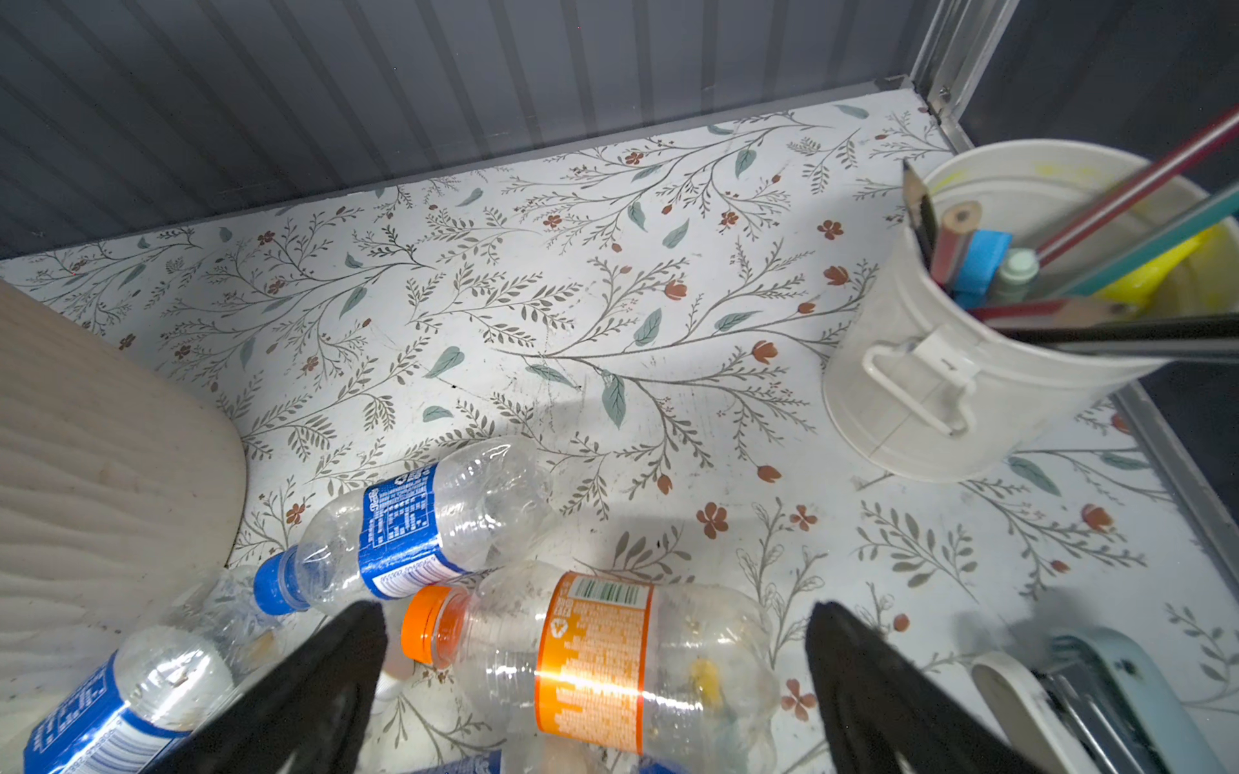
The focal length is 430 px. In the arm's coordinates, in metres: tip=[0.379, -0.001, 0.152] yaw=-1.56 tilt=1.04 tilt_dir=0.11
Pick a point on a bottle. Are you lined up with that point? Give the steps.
Bottle: at (458, 517)
Where the gripper would land if lowered straight down: (630, 643)
Gap right in the image ≈ -0.076 m
Gap up in the image ≈ 0.049 m
Image right, in the arm's axes = (cos(yaw), sin(yaw)) = (cos(-1.56), sin(-1.56)) = (0.011, -1.000)
Image up, in the arm's axes = (-sin(yaw), cos(yaw)) = (1.000, 0.011)
Move = gap right · image right + gap up · image up = -0.076 · (0.011, -1.000) + 0.049 · (1.000, 0.011) = (0.048, 0.077) m
Target = tip + move = (0.379, -0.001) + (0.048, 0.077) = (0.427, 0.076) m
Distance to move = √(0.048² + 0.077²) = 0.091 m
Lined up (within 0.02 m)? 0.091 ≥ 0.02, so no
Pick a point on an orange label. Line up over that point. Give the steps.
Orange label: at (591, 654)
Where the gripper would land if lowered straight down: (630, 643)
Gap right in the image ≈ -0.014 m
Gap up in the image ≈ -0.003 m
Image right, in the arm's axes = (cos(yaw), sin(yaw)) = (cos(-1.56), sin(-1.56)) = (0.011, -1.000)
Image up, in the arm's axes = (-sin(yaw), cos(yaw)) = (1.000, 0.011)
Move = gap right · image right + gap up · image up = -0.014 · (0.011, -1.000) + (-0.003) · (1.000, 0.011) = (-0.003, 0.014) m
Target = tip + move = (0.379, -0.001) + (-0.003, 0.014) = (0.376, 0.013) m
Distance to move = √((-0.003)² + 0.014²) = 0.014 m
Lined up before the move (within 0.02 m)? 0.014 < 0.02, so yes
